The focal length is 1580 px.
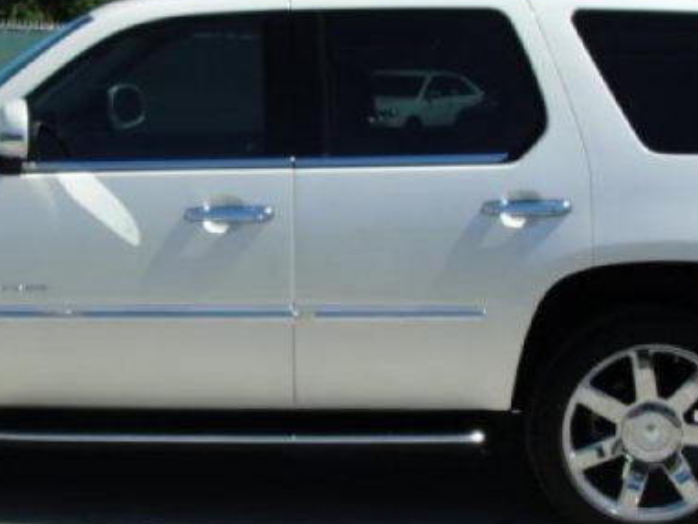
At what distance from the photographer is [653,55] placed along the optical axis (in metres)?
5.62

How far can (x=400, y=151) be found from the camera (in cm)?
550

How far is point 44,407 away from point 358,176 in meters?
1.41

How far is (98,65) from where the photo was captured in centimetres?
562

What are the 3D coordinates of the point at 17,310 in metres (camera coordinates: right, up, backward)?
(-1.16, -0.17, -5.48)

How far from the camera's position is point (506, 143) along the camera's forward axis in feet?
18.1

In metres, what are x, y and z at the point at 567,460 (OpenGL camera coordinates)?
(0.76, -0.69, -5.57)

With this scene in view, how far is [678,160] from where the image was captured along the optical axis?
548 centimetres

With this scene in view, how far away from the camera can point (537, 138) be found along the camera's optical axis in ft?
18.0

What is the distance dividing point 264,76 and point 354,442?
4.36 ft

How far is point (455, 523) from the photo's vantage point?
589 cm

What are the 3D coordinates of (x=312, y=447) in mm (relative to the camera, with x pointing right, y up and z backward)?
(-129, -649, -5520)

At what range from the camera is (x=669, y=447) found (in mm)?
5577

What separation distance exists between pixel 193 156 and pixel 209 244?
1.11 ft

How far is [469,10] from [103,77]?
1.33 m

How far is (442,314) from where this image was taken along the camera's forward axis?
5449 millimetres

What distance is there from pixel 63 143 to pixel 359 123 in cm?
106

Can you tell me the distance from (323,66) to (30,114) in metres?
1.06
